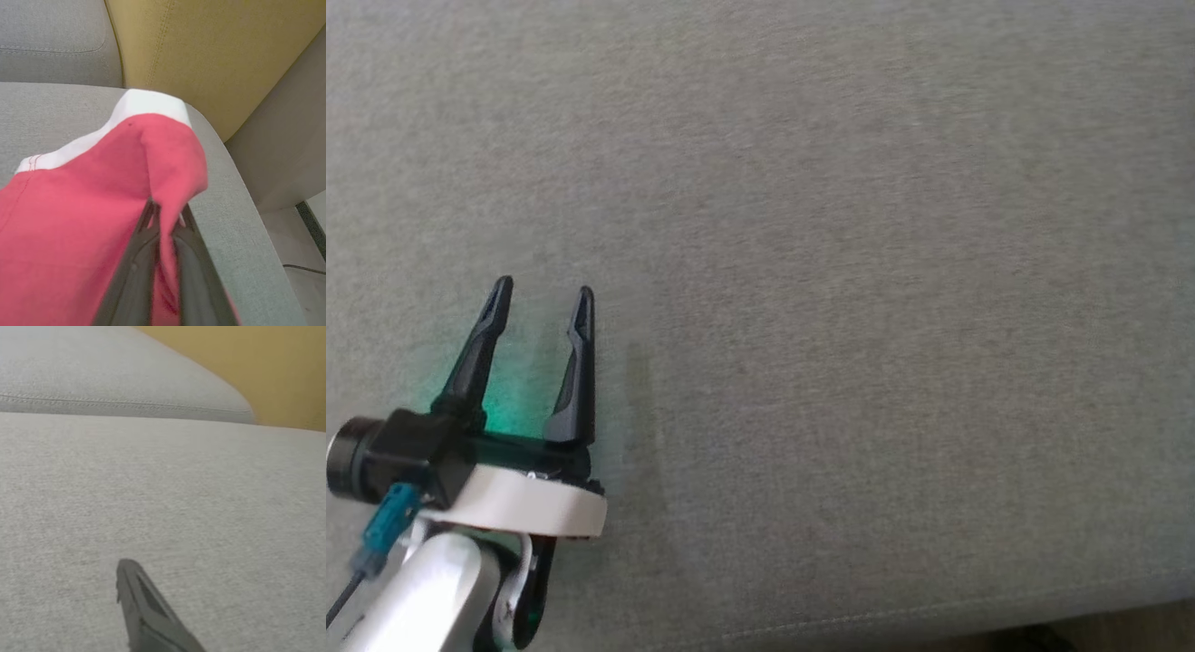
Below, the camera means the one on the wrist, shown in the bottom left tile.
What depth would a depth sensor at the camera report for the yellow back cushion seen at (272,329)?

0.784 m.

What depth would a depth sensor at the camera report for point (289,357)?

0.756 m.

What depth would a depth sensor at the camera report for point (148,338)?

0.920 m.

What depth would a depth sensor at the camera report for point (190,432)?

0.379 m.

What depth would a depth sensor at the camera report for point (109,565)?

0.167 m.

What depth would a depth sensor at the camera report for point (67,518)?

0.185 m.

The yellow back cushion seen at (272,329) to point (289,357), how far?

0.071 m.

